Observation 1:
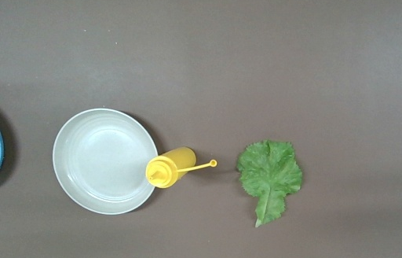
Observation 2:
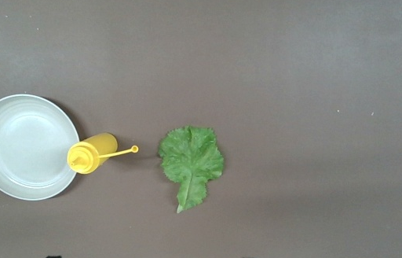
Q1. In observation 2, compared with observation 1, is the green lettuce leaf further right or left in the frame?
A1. Left

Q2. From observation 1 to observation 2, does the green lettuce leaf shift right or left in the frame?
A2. Left

